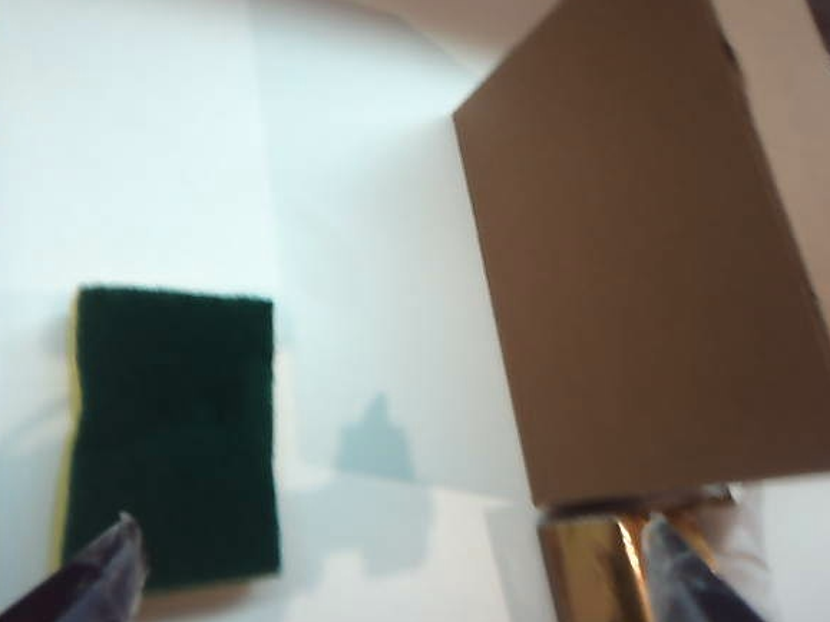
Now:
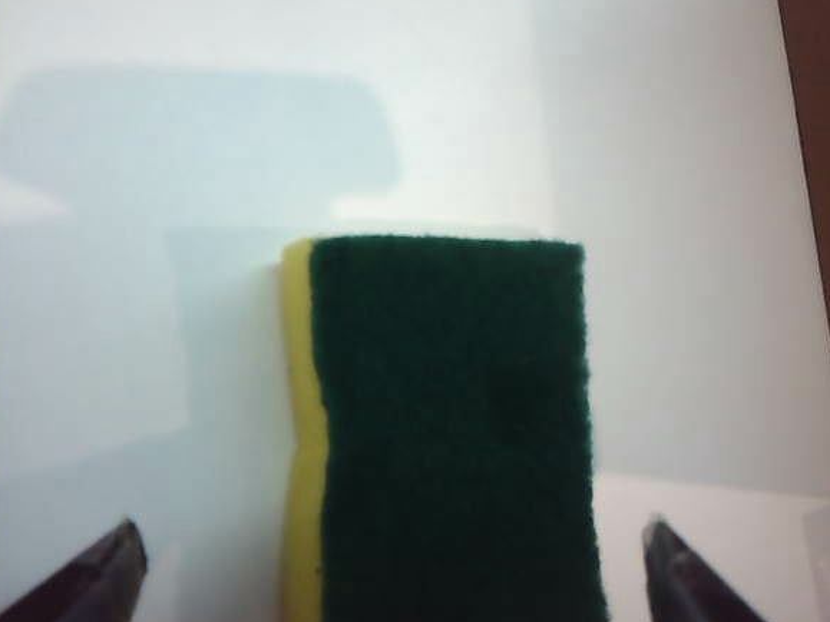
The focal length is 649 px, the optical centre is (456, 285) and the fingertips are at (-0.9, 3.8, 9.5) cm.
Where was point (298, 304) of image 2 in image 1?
[72, 331]
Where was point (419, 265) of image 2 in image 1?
[154, 306]
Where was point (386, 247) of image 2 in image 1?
[130, 293]
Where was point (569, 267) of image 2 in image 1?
[264, 314]
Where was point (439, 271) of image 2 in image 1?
[168, 310]
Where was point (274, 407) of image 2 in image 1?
[58, 405]
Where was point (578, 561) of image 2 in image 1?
[261, 502]
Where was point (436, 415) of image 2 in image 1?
[160, 402]
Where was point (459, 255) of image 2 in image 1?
[184, 302]
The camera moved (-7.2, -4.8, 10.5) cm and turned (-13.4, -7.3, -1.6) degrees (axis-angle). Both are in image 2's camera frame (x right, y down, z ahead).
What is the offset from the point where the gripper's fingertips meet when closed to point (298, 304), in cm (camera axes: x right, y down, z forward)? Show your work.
Match in image 1: (72, 331)
Lens distortion: small
Corrected for the turn = (72, 331) rotated by (13.4, 7.3, 1.6) degrees = (174, 171)
Shift in y = 171 - 304 = -133 px
Pixels from centre = 171 - 285 = -114 px
Depth = (focal length · move down - pixels from centre · move ahead) / shift = (649 · (-4.8) - (-114) · 10.5) / (-133) = (-3115.2 - (-1197)) / (-133) = -1918.2 / (-133) = 14.4 cm
Right of the camera = (x - centre x) · depth / focal length = (298 - 456) · 14.4 / 649 = -3.5 cm
Down from the camera = (y - centre y) · depth / focal length = (304 - 285) · 14.4 / 649 = 0.4 cm
From the fingertips = (right, down, depth) - fingertips = (-3.5, 0.4, 14.4) - (-0.9, 3.8, 9.5) = (-2.6, -3.4, 4.9) cm
Is that point where the fingertips would close? no
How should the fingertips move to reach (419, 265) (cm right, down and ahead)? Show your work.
Match in image 1: (154, 306)
Lens distortion: small
Corrected for the turn = (154, 306) rotated by (13.4, 7.3, 1.6) degrees = (246, 148)
Shift in x = 246 - 419 = -173 px
Pixels from centre = 246 - 456 = -210 px
Depth = (focal length · move right - pixels from centre · move ahead) / shift = (649 · (-7.2) - (-210) · 10.5) / (-173) = (-4672.8 - (-2205)) / (-173) = -2467.8 / (-173) = 14.3 cm
Right of the camera = (x - centre x) · depth / focal length = (419 - 456) · 14.3 / 649 = -0.8 cm
Down from the camera = (y - centre y) · depth / focal length = (265 - 285) · 14.3 / 649 = -0.4 cm
From the fingertips = (right, down, depth) - fingertips = (-0.8, -0.4, 14.3) - (-0.9, 3.8, 9.5) = (0.1, -4.2, 4.8) cm
Is that point where the fingertips would close? no
